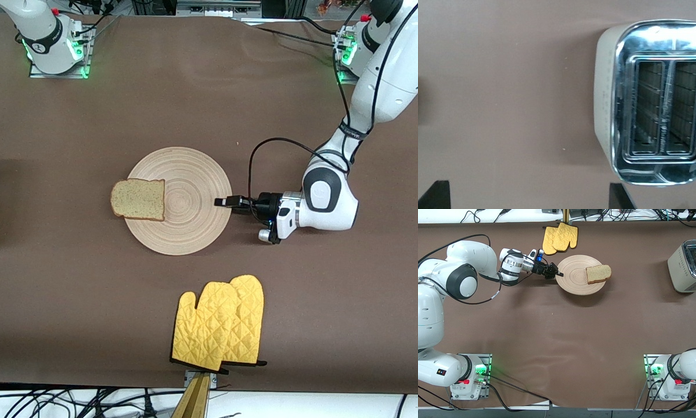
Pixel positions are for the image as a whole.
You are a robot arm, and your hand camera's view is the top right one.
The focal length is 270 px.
Operator: Please give the horizontal and the vertical move that line up the jaws with the toaster @ x=667, y=103. Answer in inches. Use a full sentence.
Robot: You point straight at the toaster @ x=667, y=103 after moving 7.3 inches right and 0.5 inches up.
Operator: Along the approach vector, what's the offset from the TCP to the toaster @ x=667, y=103? Answer in inches. Use a full sentence.
Robot: The fingertips would draw level with the toaster @ x=667, y=103 after a forward move of 9.3 inches.
